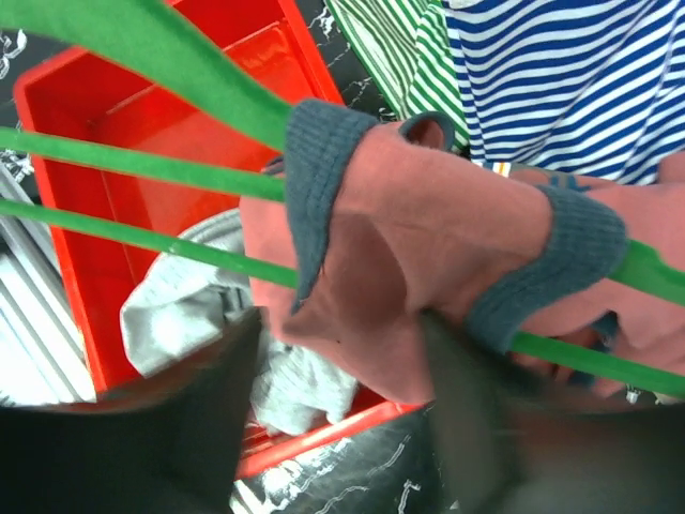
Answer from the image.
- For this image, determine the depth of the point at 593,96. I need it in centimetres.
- 22.9 centimetres or so.
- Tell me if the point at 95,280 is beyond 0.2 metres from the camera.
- yes
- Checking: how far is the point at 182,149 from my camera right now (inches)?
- It's 18.0 inches away.
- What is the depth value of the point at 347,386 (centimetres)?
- Roughly 29.7 centimetres.
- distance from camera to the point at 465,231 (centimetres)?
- Around 9.4 centimetres.
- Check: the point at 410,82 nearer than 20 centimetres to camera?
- no
